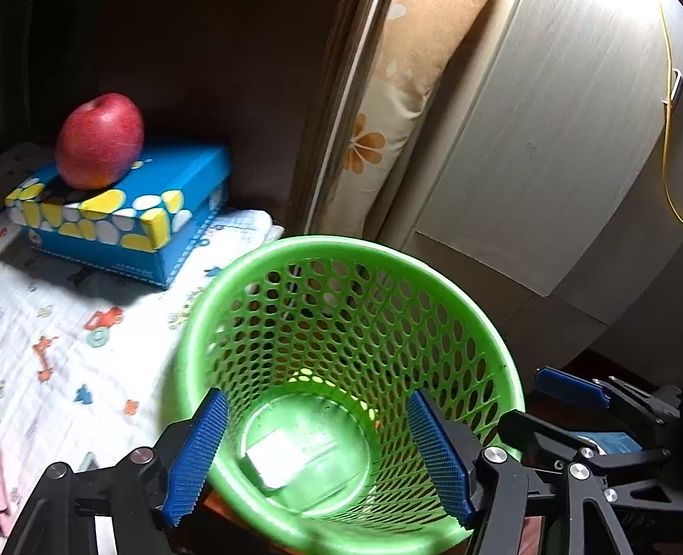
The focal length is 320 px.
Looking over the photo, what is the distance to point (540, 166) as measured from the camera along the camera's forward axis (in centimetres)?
46.4

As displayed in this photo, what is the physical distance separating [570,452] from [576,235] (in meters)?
0.595

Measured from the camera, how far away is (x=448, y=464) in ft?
0.249

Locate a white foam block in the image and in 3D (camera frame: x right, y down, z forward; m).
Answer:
(273,464), at (-0.078, 0.219, 0.321)

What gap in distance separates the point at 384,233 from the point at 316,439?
597 millimetres

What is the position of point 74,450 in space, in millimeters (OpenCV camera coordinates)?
(-189, 118, 139)

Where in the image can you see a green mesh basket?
[353, 249]

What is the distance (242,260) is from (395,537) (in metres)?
0.222

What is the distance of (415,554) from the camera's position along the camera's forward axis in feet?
0.399

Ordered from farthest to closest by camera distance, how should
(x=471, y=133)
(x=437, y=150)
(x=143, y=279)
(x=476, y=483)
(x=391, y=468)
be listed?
(x=437, y=150) > (x=471, y=133) > (x=391, y=468) > (x=143, y=279) > (x=476, y=483)

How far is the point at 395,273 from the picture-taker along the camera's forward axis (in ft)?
1.031

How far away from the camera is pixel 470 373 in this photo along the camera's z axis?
290mm

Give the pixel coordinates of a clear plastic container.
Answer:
(322, 449)

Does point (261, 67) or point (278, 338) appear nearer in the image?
point (261, 67)

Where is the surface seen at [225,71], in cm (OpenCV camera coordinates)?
(-11.3, -21.9, 26.5)

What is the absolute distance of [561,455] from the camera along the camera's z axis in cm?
9.4

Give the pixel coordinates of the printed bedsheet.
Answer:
(33,331)

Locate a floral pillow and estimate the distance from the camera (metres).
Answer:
[384, 130], 0.573 metres

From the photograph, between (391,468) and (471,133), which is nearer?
(391,468)

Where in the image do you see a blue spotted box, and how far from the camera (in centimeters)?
(126, 223), 20.2 centimeters

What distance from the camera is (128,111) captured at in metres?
0.203

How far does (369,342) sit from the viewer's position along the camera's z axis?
37.0 cm

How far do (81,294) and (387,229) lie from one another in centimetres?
72.9
